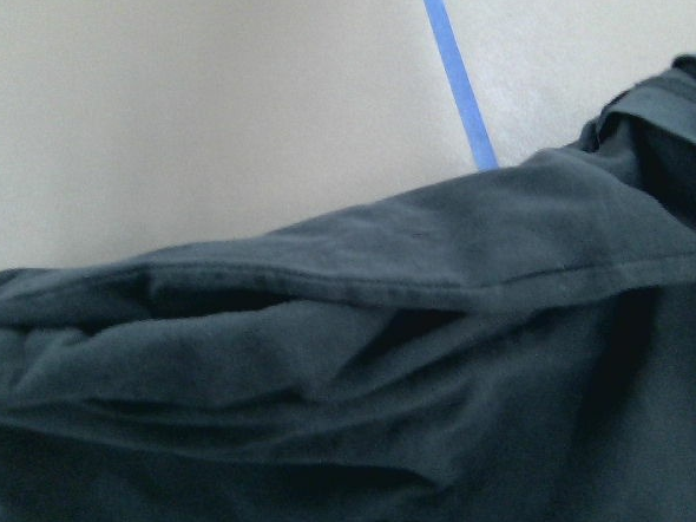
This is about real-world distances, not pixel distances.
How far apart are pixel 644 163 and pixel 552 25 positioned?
0.379ft

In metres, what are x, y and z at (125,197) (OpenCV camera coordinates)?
(-0.119, -0.034, 0.292)

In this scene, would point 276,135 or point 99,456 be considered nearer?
point 99,456

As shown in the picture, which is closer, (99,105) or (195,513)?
(195,513)

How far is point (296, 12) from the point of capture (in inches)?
12.80

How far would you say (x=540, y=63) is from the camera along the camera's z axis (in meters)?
0.29

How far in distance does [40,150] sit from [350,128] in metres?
0.18

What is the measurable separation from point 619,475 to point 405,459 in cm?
8.0

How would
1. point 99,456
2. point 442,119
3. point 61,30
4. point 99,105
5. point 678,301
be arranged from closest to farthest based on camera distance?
point 99,456 → point 678,301 → point 442,119 → point 99,105 → point 61,30

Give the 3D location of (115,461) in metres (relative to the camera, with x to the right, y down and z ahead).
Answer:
(-0.084, 0.072, 0.196)

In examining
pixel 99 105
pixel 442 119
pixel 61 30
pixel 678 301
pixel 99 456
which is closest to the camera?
pixel 99 456

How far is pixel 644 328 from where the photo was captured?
0.22 metres

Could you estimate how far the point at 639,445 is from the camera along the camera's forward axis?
0.674 ft

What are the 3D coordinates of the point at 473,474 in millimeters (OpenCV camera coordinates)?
(49, 82, 212)

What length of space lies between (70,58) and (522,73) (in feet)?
0.88

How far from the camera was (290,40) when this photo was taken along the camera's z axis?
31.8cm

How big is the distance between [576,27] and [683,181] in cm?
12.6

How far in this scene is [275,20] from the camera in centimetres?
32.5

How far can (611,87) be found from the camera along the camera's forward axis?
279 millimetres

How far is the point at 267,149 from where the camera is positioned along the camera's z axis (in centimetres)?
29.2

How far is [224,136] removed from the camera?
29.9 cm

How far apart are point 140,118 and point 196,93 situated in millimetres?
34
